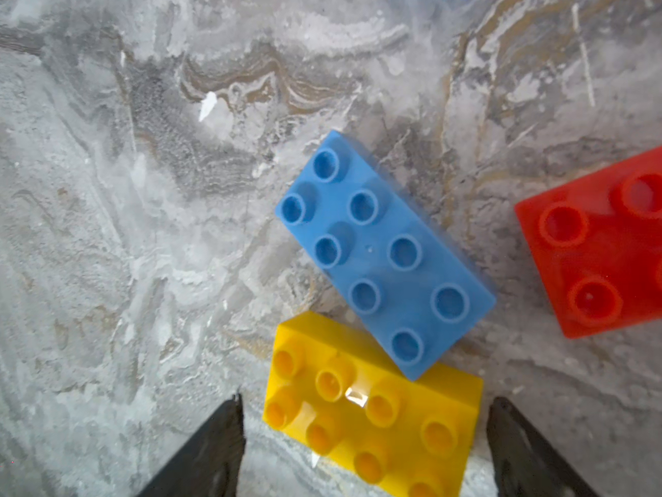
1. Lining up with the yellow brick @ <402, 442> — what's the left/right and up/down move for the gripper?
0.4in right, 0.1in down.
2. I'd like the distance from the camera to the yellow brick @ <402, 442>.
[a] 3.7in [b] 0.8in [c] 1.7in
a
